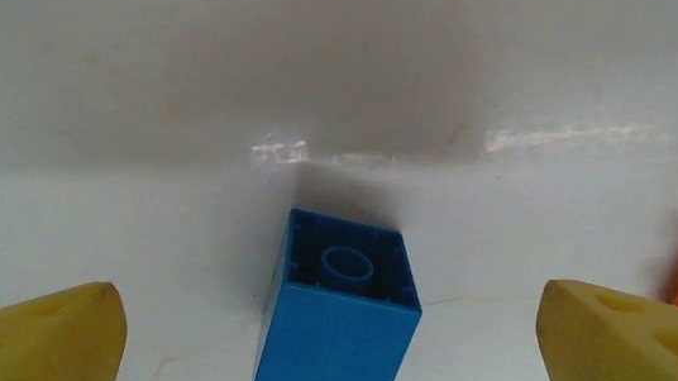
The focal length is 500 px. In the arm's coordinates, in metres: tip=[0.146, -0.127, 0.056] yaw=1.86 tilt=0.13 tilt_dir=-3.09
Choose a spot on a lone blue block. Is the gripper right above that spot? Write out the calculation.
Lone blue block: pixel (334, 338)
Spot straight below the gripper: (324, 201)
Offset right in the picture: about 0.002 m
Offset up in the picture: about -0.017 m
Picture right, in the arm's axes = (cos(yaw), sin(yaw)) = (cos(1.86), sin(1.86)) = (-0.285, 0.958)
Picture up, in the arm's axes = (-sin(yaw), cos(yaw)) = (-0.958, -0.285)
Move = offset right * picture right + offset up * picture up = 0.002 * (-0.285, 0.958) + (-0.017) * (-0.958, -0.285) = (0.016, 0.007) m
Target = tip + move = (0.146, -0.127) + (0.016, 0.007) = (0.162, -0.120) m
Distance to move = sqrt(0.016^2 + 0.007^2) = 0.017 m
Lined up (within 0.02 m)? 0.017 < 0.02, so yes
